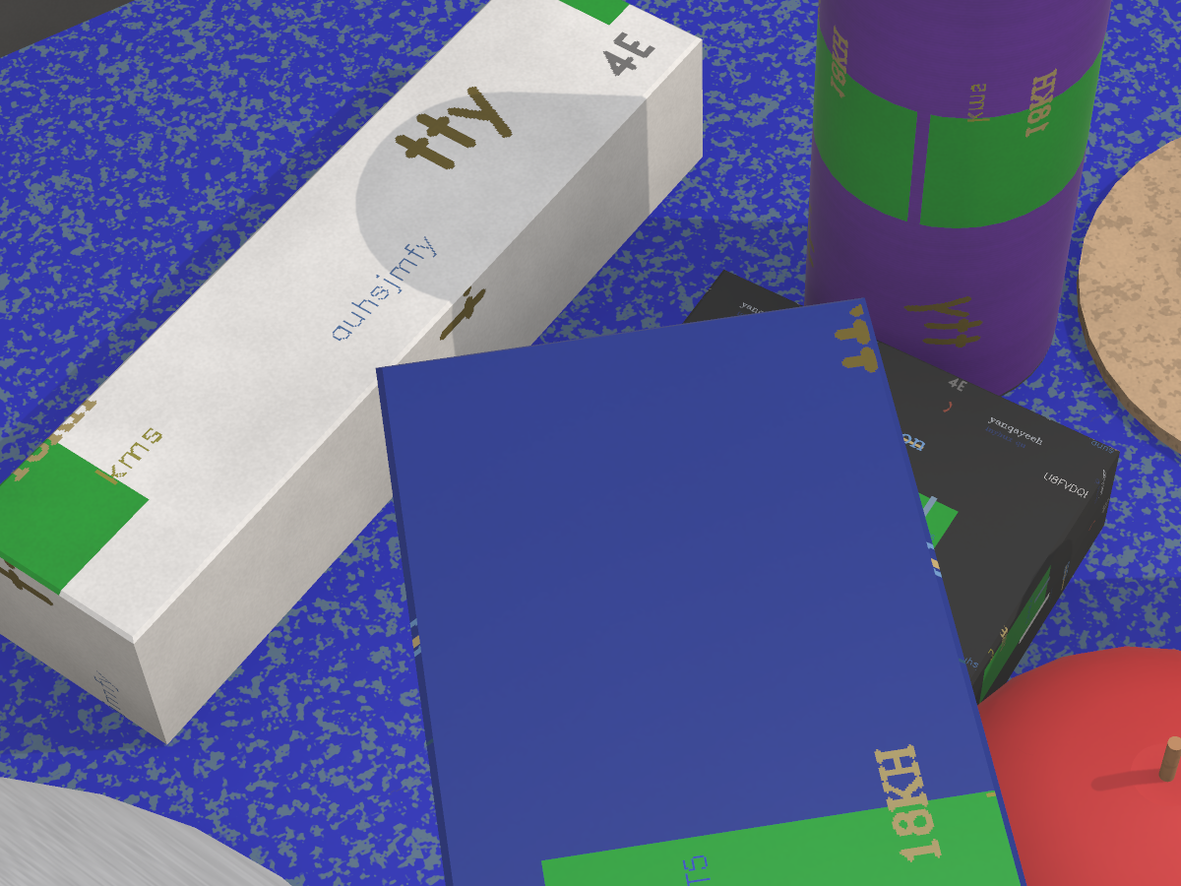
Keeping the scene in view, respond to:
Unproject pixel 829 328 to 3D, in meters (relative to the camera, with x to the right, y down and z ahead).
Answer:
(0.028, -0.013, 0.316)

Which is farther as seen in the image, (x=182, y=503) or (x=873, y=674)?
(x=182, y=503)

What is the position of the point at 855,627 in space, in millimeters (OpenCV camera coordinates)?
(29, 20, 291)

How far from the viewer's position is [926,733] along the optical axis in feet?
0.930

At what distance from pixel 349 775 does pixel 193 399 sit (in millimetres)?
78

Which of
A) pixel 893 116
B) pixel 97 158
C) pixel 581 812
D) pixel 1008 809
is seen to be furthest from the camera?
pixel 97 158

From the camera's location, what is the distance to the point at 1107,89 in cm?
61.0

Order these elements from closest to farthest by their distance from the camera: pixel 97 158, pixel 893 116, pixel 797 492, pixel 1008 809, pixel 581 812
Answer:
pixel 581 812
pixel 797 492
pixel 1008 809
pixel 893 116
pixel 97 158

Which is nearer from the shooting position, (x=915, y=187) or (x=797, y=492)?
(x=797, y=492)

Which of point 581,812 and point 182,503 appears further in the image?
point 182,503

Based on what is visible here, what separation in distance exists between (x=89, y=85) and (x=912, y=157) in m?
0.220

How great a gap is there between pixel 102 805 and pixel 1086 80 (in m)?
0.224

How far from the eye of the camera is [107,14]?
63.5 centimetres

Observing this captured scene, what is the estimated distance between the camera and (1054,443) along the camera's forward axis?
1.704ft

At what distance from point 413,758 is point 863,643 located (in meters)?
0.237

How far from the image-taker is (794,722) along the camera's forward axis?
285 mm

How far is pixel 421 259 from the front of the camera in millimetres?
537

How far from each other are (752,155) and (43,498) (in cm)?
18.5

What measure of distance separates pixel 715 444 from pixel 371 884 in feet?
0.713

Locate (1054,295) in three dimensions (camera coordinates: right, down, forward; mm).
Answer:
(94, -30, 543)

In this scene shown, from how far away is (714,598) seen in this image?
0.294m

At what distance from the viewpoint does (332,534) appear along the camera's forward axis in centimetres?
53.4

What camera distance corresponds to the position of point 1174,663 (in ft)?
1.463
